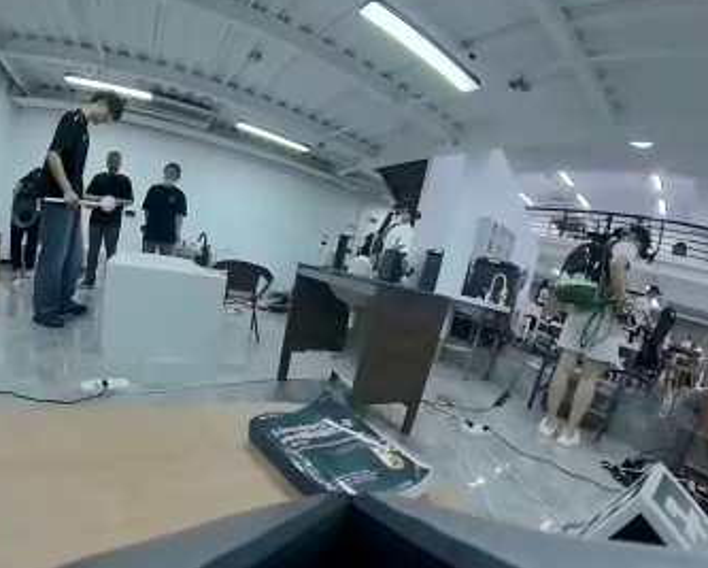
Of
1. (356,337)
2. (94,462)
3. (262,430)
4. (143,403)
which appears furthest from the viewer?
(356,337)

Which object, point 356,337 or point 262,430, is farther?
point 356,337

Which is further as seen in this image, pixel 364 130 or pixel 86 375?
pixel 364 130

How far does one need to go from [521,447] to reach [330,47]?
12.169 feet

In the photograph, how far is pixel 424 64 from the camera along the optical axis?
113.69 inches

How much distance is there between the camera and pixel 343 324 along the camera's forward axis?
82.29 inches

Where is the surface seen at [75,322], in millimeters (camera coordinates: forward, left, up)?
(2062, 2218, -223)

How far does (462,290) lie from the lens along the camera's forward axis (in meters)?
3.858

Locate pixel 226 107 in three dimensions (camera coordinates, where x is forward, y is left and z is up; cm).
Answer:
(441.8, 185.7, 267.9)

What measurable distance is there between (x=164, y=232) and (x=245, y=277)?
1439 mm

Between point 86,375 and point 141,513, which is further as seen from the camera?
point 86,375

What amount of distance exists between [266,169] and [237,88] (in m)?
1.423

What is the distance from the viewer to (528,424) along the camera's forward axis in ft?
6.867

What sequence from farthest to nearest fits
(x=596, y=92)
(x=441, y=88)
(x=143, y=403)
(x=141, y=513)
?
(x=441, y=88) > (x=596, y=92) > (x=143, y=403) > (x=141, y=513)

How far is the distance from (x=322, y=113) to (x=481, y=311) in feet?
11.370

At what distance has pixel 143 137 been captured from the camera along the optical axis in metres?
4.180

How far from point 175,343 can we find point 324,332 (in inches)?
38.32

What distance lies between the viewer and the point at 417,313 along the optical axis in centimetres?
144.6

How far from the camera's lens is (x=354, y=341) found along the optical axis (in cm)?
181.9

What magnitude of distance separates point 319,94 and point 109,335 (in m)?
3.674

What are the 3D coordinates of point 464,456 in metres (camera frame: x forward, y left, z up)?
(1.456, -0.584, -0.879)

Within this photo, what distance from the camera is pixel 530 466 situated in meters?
1.448

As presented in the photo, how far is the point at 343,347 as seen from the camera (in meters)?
2.131
